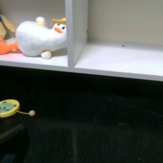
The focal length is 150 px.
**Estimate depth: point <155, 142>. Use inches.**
10.2 in

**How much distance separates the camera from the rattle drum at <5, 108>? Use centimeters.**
32.8 cm

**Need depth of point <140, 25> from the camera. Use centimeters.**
41.8 cm

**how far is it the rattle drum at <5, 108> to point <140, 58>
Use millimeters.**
329 mm

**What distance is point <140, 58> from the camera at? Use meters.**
0.360 m

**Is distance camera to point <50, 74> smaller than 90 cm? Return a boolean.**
true

